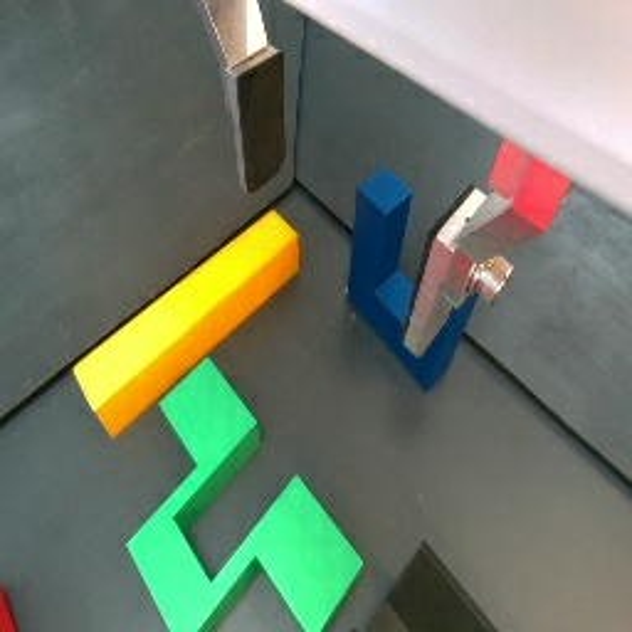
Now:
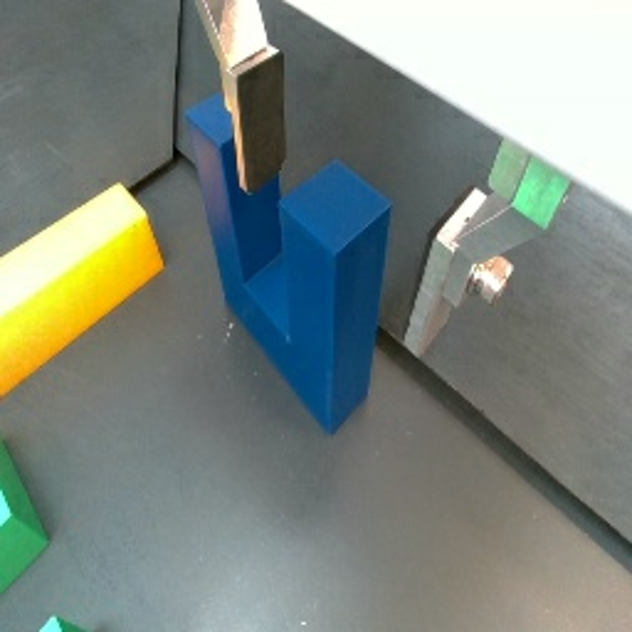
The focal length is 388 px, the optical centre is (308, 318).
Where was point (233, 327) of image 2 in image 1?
[355, 317]
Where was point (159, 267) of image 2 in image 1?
[296, 271]
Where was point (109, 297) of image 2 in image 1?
[268, 290]
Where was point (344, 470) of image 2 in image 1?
[437, 413]
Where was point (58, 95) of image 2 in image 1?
[224, 140]
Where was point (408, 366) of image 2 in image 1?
[474, 352]
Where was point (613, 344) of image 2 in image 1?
[609, 347]
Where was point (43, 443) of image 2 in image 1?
[241, 385]
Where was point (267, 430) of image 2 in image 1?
[386, 386]
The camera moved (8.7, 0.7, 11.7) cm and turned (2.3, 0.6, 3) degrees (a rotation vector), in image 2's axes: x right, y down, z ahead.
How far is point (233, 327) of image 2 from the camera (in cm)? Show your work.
Same point in image 1: (355, 317)
Lens distortion: small
Corrected for the turn = (355, 317) rotated by (-2.3, -0.6, -3) degrees = (351, 330)
Parallax in x = 351 - 233 = 118 px
Pixels from centre = 351 - 308 = 43 px
Depth = (focal length * move right - pixels from centre * move ahead) / parallax = (388 * 8.7 - 43 * 11.7) / 118 = (3375.6 - 503.1) / 118 = 2872.5 / 118 = 24.3 cm
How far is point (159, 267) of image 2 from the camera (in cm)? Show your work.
Same point in image 1: (296, 271)
Lens distortion: small, but non-square pixels can throw off triangulation
Estimated depth ≈ 26.9 cm
